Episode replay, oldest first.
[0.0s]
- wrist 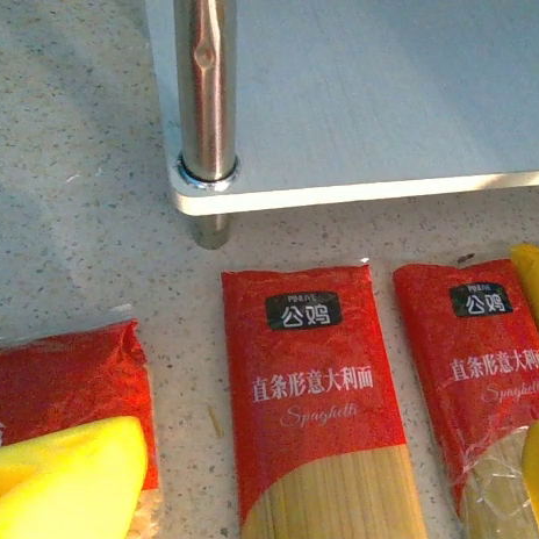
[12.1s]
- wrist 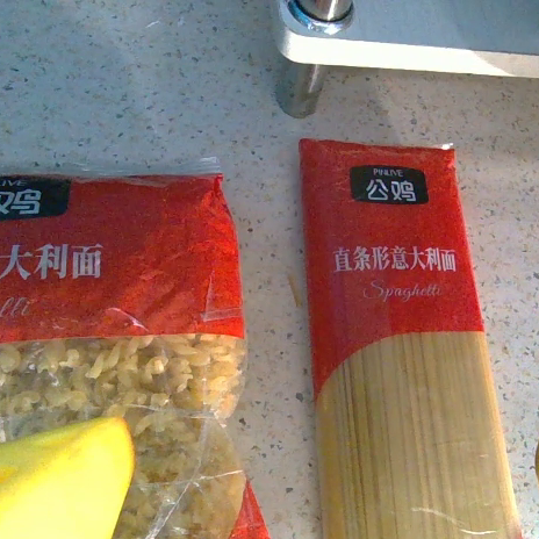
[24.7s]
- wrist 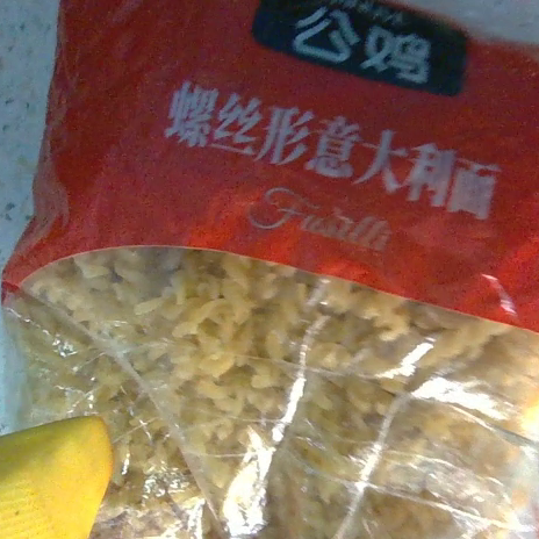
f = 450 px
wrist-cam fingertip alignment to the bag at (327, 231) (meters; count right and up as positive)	(-0.002, 0.038)
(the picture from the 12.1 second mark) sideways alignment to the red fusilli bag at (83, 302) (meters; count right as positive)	-0.084
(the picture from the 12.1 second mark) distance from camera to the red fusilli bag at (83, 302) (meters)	0.151
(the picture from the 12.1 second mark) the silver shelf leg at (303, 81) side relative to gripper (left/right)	left
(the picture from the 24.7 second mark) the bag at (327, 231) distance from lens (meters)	0.096
